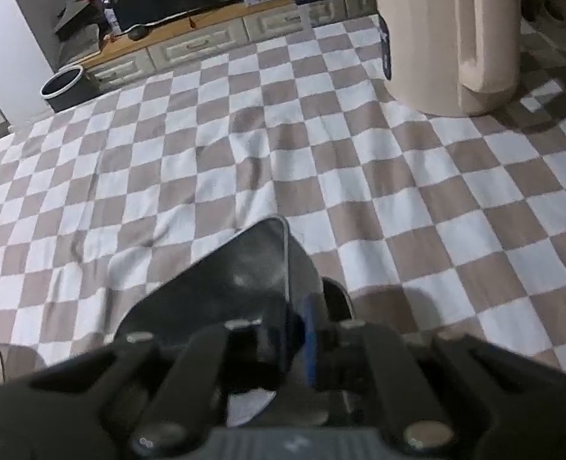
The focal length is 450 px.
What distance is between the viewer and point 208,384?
0.236 ft

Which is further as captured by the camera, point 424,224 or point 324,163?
point 324,163

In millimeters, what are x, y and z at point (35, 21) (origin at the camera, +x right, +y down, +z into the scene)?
(-1176, -961, 1731)

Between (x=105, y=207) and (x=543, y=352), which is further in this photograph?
(x=105, y=207)

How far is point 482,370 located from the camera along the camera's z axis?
0.073 m

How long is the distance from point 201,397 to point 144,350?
22 millimetres

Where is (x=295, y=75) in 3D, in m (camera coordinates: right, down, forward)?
(0.012, -0.163, 0.462)

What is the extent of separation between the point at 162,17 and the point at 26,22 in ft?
2.143

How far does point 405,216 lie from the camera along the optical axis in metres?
0.316

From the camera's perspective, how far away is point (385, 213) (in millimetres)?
322

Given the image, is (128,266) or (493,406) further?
(128,266)

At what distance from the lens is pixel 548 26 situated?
1626mm

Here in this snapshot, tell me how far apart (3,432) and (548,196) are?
1.115 feet

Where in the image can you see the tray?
[229,281]

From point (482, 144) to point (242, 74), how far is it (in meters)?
0.277

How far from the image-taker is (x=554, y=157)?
0.311 metres

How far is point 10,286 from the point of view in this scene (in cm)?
36.6

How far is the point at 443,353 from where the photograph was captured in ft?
0.269
